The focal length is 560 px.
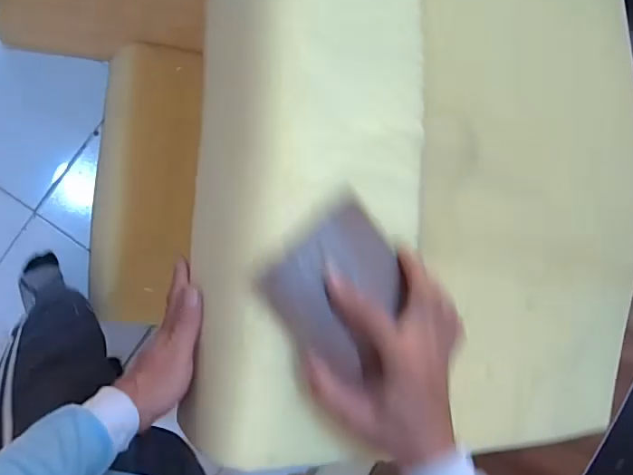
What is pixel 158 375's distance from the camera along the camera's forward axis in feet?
1.505

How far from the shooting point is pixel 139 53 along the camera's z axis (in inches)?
44.34

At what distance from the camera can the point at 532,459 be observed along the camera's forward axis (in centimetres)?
106.3

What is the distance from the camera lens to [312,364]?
43.6 centimetres

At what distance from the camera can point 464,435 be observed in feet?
1.885

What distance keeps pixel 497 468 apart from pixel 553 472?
0.139 m

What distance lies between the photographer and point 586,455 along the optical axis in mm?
1065

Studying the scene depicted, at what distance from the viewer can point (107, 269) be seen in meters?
1.113

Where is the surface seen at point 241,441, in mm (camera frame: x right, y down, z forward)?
(-60, 170, 443)

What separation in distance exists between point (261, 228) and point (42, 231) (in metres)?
0.954

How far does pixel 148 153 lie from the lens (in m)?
1.134

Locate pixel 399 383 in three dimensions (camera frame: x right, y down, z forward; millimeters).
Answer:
(66, 108, 419)

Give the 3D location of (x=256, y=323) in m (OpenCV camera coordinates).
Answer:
(-0.048, 0.070, 0.447)

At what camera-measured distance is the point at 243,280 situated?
452 mm
